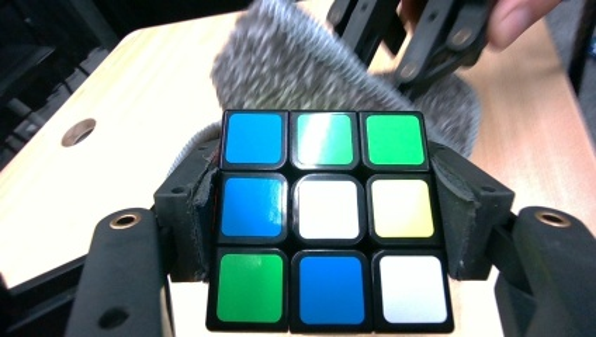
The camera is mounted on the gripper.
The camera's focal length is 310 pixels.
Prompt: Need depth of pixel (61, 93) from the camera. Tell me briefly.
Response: Pixel (61, 93) sits 1.807 m from the camera.

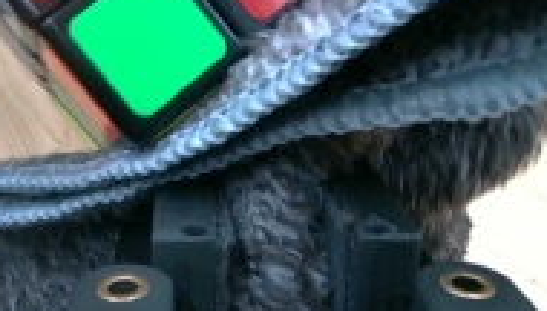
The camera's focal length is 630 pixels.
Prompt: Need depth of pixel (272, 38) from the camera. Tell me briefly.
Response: Pixel (272, 38) sits 0.087 m from the camera.

